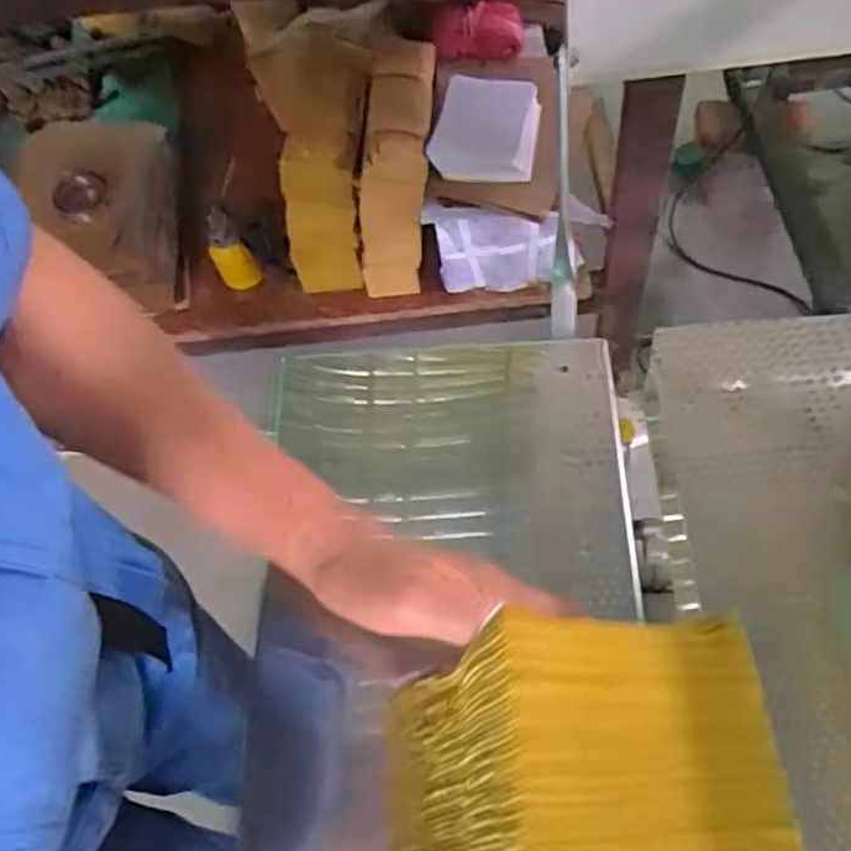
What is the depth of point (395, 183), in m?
1.005
